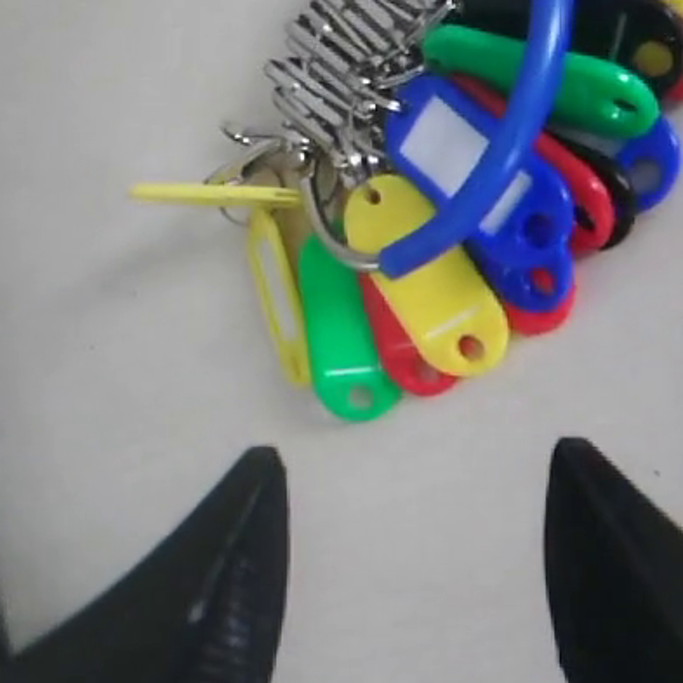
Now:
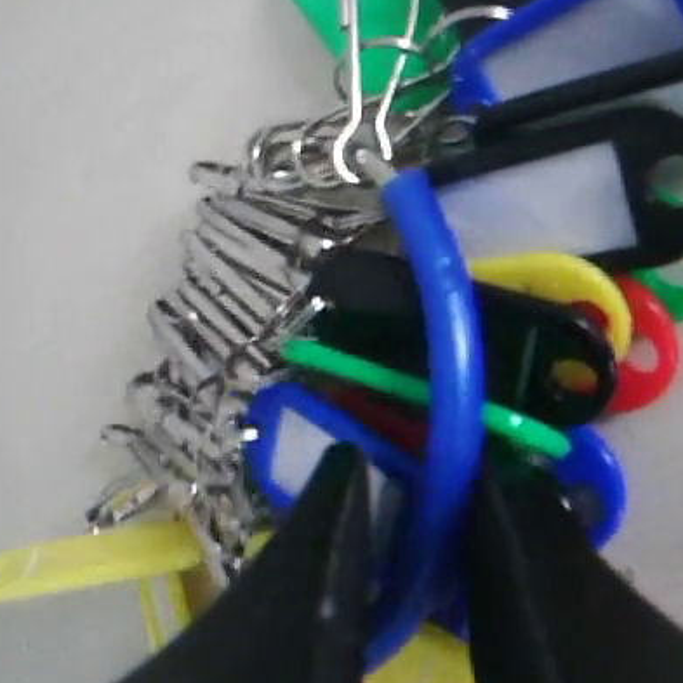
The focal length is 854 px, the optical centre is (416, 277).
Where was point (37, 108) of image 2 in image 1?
out of view
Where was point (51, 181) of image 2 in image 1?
out of view
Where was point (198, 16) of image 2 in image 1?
out of view
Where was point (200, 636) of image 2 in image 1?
on the gripper
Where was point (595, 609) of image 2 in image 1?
on the gripper
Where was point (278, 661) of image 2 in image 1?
on the gripper
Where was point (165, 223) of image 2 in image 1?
out of view
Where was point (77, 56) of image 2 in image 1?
out of view
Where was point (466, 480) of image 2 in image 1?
on the gripper
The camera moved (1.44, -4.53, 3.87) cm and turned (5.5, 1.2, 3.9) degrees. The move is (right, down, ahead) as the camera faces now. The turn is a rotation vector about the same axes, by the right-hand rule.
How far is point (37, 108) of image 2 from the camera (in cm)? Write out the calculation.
In image 1: out of view, so can't triangulate
Depth by eye ≈ 22.2 cm
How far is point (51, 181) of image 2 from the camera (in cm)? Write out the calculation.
In image 1: out of view, so can't triangulate
Depth by eye ≈ 21.8 cm
